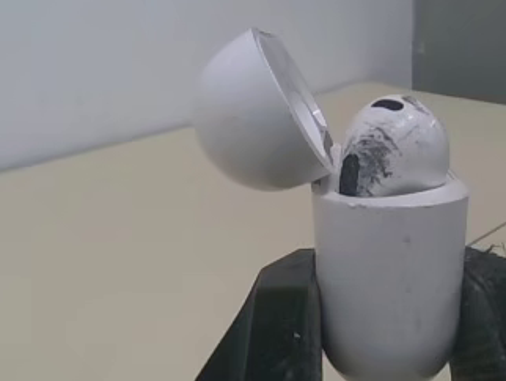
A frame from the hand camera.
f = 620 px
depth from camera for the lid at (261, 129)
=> Around 74 mm.
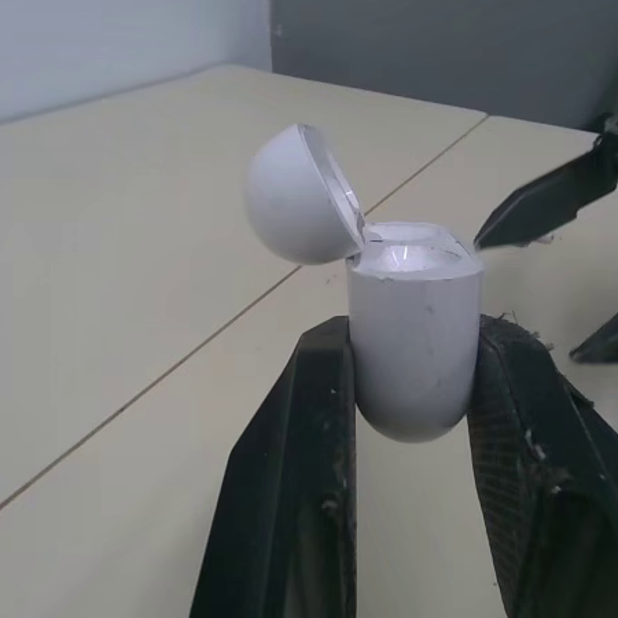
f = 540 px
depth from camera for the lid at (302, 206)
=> Around 78 mm.
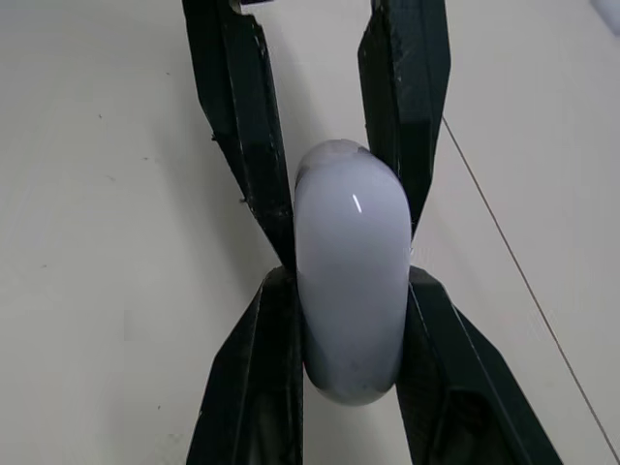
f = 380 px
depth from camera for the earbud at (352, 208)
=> Around 62 mm.
